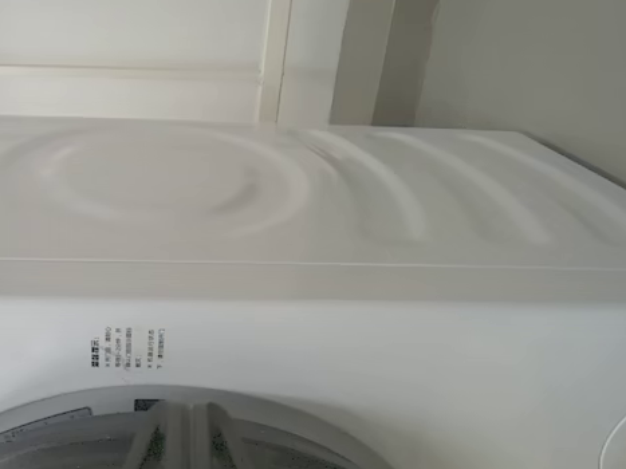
How much farther the surface at (601,81) is than the surface at (140,385) from the camera: 32.9cm.
Measured from the camera, the surface at (445,280) is 43.5cm away.
The distance from the camera to the surface at (508,288) is 43.9cm.
Along the camera's viewing axis, the surface at (274,425) is 38.3cm out.
Seen from the camera, the surface at (607,434) lies at a depth of 48.7cm.
The camera depth at the surface at (465,361) is 43.3cm.
